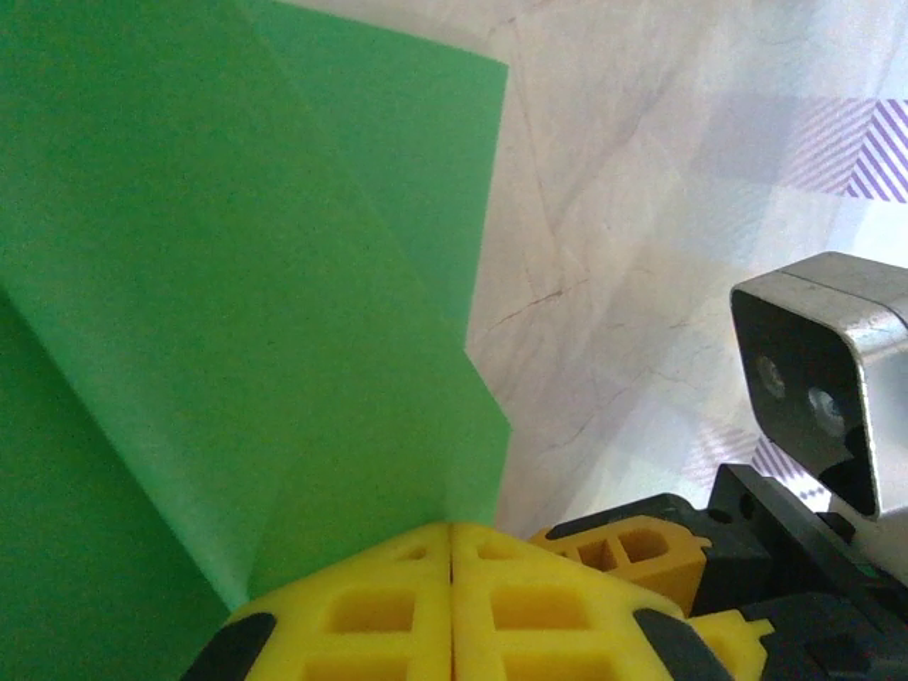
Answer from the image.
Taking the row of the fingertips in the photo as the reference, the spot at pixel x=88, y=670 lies below it.
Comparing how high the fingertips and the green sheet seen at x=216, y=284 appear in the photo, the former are lower.
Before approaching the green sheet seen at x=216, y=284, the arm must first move 2 cm to the left and 5 cm up.
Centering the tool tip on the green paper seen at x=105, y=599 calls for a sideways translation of 4 cm to the left.
